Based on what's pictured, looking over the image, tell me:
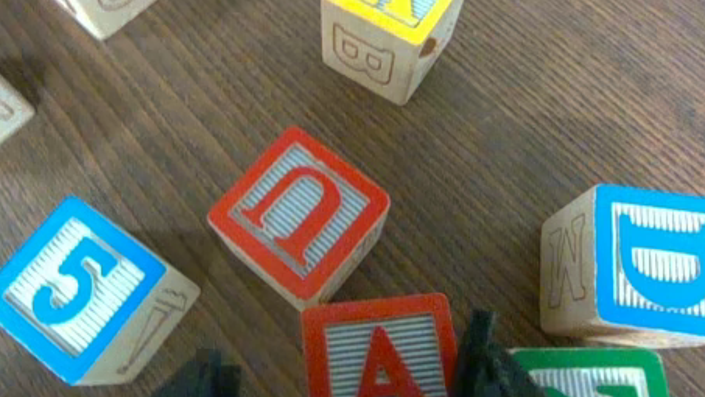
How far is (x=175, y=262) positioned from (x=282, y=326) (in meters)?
0.034

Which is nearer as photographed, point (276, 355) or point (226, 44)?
point (276, 355)

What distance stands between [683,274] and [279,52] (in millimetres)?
121

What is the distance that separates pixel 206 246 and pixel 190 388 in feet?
0.228

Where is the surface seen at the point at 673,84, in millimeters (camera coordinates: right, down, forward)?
(97, -34, 158)

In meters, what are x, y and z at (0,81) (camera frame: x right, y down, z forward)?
(-0.098, -0.033, 0.133)

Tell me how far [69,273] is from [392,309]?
0.226 ft

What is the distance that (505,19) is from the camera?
164 millimetres

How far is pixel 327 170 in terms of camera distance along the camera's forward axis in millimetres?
113

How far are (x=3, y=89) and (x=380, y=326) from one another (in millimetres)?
121

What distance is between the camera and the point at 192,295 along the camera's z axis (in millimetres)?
128

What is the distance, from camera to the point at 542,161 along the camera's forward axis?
0.149 m

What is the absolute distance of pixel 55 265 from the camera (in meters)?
0.105

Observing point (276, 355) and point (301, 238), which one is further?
point (276, 355)

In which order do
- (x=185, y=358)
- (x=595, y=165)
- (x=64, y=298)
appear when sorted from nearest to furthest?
(x=64, y=298)
(x=185, y=358)
(x=595, y=165)

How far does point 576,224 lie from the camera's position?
120 millimetres

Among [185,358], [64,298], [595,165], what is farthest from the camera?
[595,165]

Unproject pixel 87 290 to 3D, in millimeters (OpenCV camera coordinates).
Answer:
(-56, 19, 102)

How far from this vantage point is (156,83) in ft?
0.501

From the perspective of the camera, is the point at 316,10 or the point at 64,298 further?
the point at 316,10

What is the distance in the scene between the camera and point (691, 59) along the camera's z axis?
6.35 inches

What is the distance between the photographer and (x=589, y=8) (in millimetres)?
166

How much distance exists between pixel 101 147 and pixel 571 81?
0.470 feet
